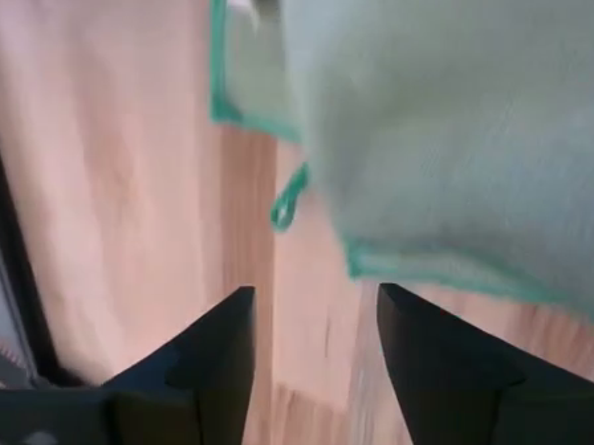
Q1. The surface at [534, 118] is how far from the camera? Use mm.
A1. 130 millimetres.

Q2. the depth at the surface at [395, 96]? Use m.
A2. 0.147 metres.

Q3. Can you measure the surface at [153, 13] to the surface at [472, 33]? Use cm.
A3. 13.1 centimetres.

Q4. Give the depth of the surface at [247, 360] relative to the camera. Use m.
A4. 0.090 metres.

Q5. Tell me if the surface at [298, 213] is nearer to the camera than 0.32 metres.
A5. Yes.

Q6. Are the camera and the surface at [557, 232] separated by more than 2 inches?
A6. Yes.

